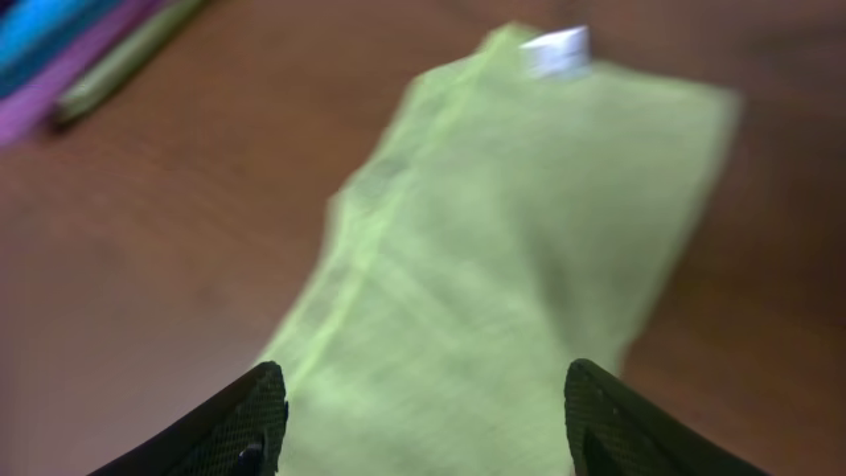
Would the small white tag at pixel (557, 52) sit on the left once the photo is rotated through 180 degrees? yes
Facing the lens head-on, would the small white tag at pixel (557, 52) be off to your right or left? left
